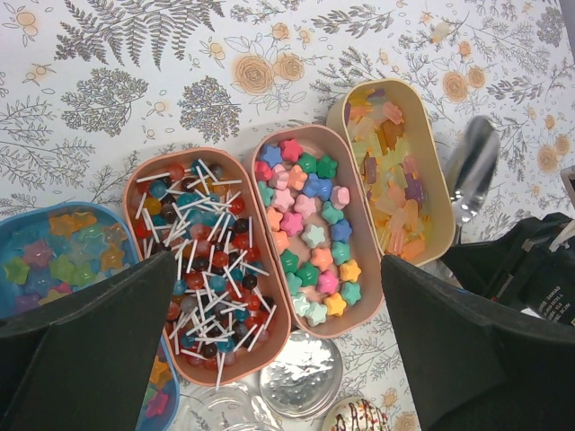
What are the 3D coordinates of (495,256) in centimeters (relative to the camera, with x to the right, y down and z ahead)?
(20.4, 3.6, 33.2)

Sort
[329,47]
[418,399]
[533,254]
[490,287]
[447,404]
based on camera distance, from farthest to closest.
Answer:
1. [329,47]
2. [490,287]
3. [533,254]
4. [418,399]
5. [447,404]

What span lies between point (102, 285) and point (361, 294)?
0.293m

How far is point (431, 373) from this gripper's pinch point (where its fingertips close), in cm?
7.2

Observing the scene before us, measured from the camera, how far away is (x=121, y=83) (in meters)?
0.307

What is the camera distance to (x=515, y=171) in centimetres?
46.6

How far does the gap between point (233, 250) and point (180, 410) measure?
148mm

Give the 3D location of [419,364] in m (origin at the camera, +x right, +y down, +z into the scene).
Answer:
(0.043, 0.045, 0.109)

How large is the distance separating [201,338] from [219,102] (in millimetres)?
214

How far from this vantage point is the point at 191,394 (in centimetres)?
31.3

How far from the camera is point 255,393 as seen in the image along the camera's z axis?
33.0 centimetres

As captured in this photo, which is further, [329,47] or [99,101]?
[329,47]

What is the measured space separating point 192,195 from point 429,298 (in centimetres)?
23.6

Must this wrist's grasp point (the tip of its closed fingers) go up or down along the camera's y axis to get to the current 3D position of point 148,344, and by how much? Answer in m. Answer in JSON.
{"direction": "down", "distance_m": 0.025}

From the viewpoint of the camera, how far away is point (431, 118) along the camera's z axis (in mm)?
422

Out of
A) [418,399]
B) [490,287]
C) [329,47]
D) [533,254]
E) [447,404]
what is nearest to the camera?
[447,404]

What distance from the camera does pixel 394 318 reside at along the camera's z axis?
0.133 metres

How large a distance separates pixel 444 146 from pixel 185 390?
389 mm

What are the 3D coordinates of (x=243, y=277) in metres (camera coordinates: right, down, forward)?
(-0.033, 0.052, 0.318)

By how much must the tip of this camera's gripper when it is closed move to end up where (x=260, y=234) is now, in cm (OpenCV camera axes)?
(-1.6, -0.4, 15.8)

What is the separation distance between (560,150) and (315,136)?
40.2cm

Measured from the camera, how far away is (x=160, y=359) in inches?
11.41

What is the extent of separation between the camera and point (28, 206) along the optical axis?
279mm

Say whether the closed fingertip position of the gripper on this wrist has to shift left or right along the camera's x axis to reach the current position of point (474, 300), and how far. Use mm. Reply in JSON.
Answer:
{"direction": "right", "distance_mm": 54}

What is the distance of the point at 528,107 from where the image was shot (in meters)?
0.482

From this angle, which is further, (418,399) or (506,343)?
(418,399)

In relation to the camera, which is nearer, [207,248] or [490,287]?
[207,248]
